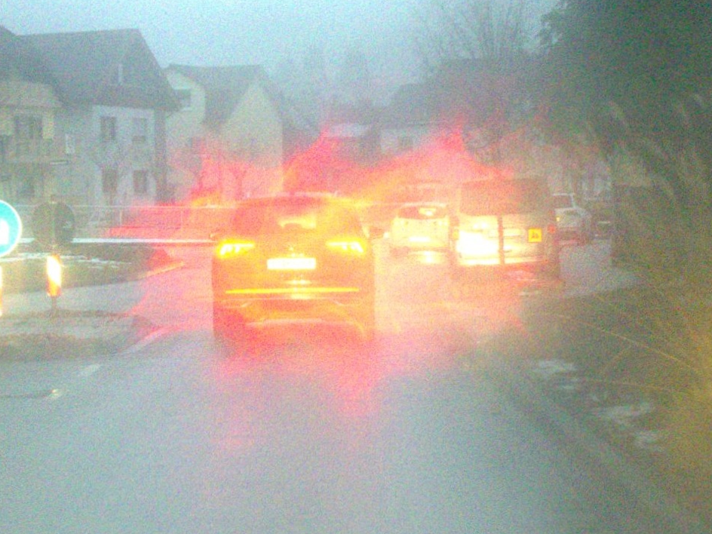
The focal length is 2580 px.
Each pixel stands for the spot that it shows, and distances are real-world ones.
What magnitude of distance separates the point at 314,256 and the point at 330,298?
1.62ft

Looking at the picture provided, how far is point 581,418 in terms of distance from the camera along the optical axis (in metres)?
17.1

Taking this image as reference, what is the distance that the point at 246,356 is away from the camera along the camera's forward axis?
90.7 feet

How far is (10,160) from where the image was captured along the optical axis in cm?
2591

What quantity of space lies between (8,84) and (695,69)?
14.0 metres

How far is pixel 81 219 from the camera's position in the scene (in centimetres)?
3240

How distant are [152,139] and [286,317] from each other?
8.83 feet

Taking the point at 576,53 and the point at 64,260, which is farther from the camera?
the point at 576,53

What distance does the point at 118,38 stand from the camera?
26.0 metres

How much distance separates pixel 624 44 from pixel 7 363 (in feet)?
47.9

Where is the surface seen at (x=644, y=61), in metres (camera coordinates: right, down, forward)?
(4.18, -2.96, 37.69)

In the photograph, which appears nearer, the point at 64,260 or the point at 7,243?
the point at 7,243

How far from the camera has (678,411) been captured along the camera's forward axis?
15289 mm

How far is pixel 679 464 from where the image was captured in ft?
43.6

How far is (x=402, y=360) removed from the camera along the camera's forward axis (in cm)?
2774

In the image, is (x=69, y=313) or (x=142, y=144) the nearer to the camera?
(x=142, y=144)

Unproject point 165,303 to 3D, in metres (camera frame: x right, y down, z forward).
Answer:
(-2.37, 0.45, 32.15)

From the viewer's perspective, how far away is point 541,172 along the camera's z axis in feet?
143

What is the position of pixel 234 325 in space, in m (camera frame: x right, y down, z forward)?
(-1.29, 0.62, 27.50)

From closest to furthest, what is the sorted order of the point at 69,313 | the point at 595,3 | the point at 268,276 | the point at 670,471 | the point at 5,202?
1. the point at 670,471
2. the point at 5,202
3. the point at 268,276
4. the point at 69,313
5. the point at 595,3

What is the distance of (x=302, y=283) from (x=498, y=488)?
45.5ft

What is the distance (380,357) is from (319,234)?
147 centimetres

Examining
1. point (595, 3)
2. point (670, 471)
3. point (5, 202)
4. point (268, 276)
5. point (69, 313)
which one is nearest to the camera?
point (670, 471)
